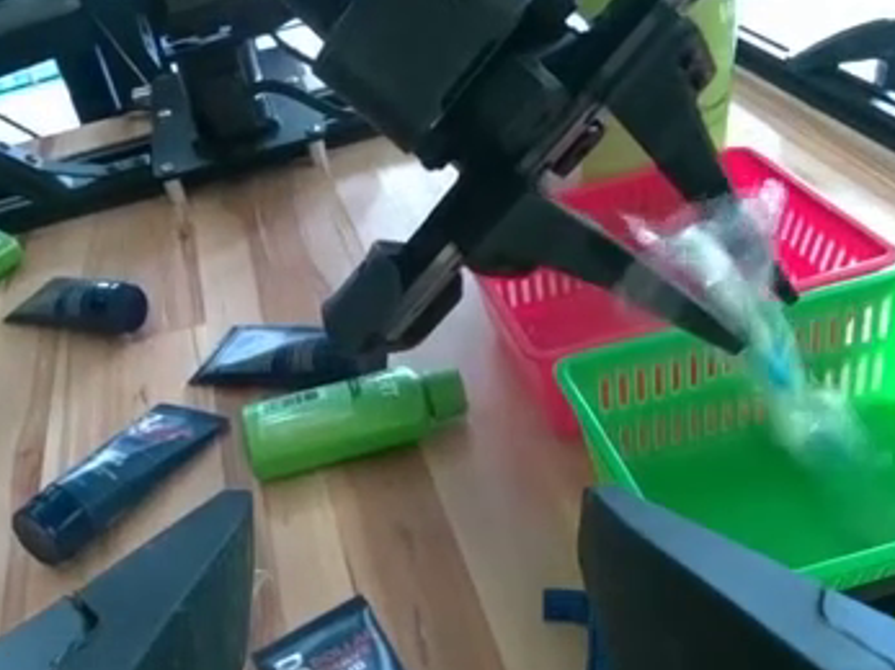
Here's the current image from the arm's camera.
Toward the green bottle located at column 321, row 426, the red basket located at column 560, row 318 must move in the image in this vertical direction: down.
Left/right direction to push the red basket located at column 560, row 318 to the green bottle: left.
